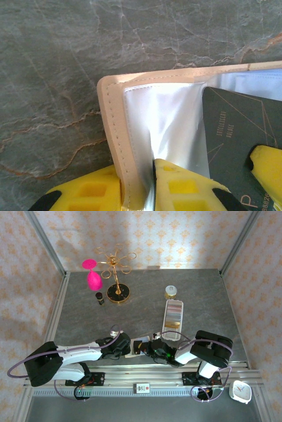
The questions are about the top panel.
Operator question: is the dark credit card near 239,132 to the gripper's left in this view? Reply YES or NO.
NO
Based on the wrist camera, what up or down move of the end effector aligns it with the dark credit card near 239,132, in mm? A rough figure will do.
up: 13
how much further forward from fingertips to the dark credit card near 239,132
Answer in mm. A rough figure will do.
18
